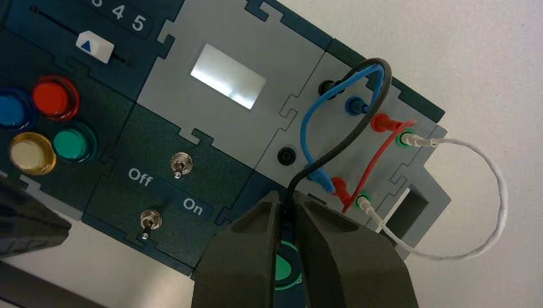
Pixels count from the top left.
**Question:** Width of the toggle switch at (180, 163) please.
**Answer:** 0.7 inches.

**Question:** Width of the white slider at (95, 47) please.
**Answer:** 0.6 inches.

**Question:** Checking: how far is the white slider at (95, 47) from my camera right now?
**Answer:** 6.9 inches.

